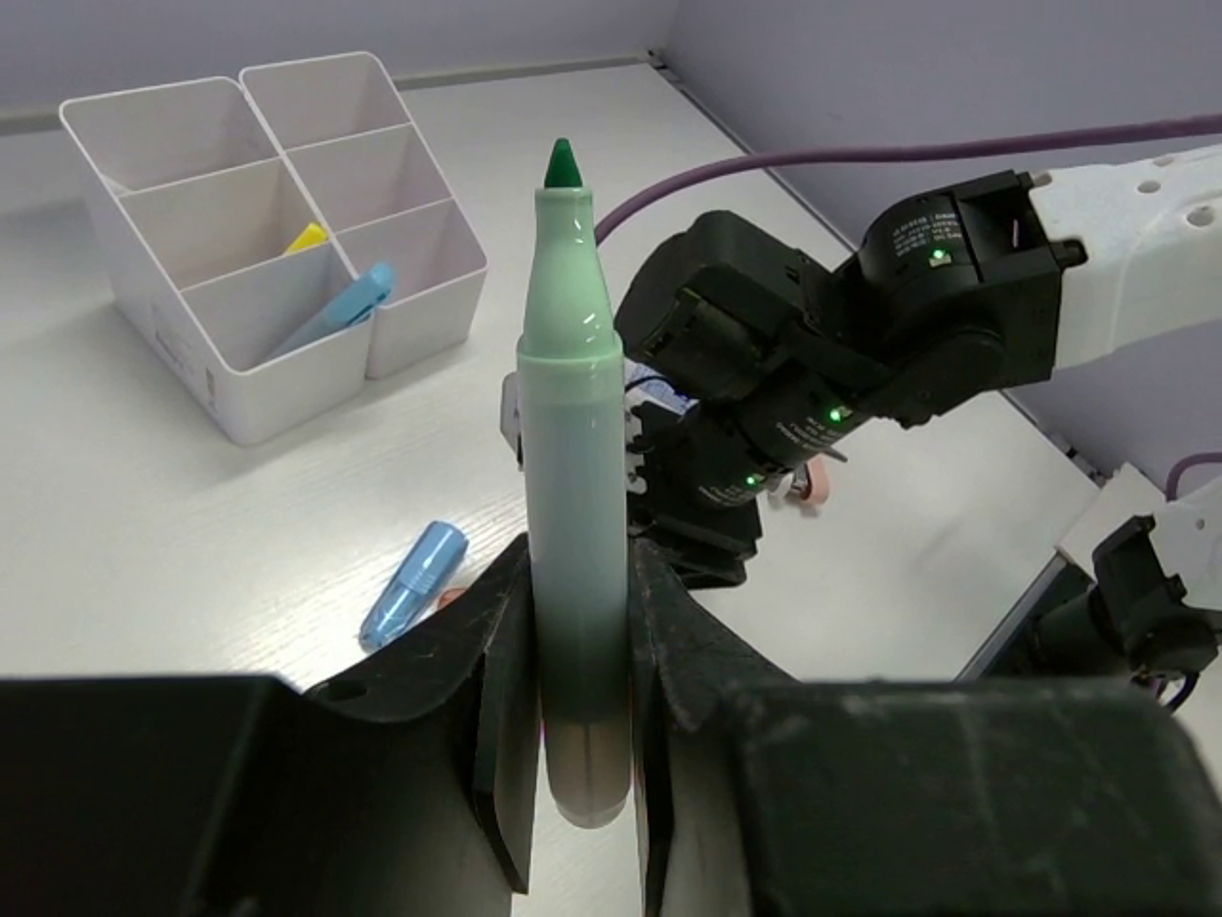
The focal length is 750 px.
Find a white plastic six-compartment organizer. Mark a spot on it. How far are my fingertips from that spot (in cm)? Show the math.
Where the fingertips would meet: at (586, 550), depth ≈ 14.9 cm
White plastic six-compartment organizer: at (235, 201), depth ≈ 42.9 cm
Ahead = object depth - fingertip depth = 42.9 - 14.9 = 28.0 cm
Right of the fingertips ≈ -21.5 cm
Down from the fingertips ≈ -17.1 cm
Distance = sqrt(ahead^2 + right^2 + down^2) = sqrt(28.0^2 + (-21.5)^2 + (-17.1)^2) = 39.2 cm
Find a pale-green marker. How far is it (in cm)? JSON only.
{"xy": [569, 348], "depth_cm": 9.5}
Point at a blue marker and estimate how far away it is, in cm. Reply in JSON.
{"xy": [371, 287], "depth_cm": 42.2}
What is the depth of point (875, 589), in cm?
55.2
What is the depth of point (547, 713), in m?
0.12
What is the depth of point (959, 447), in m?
0.68
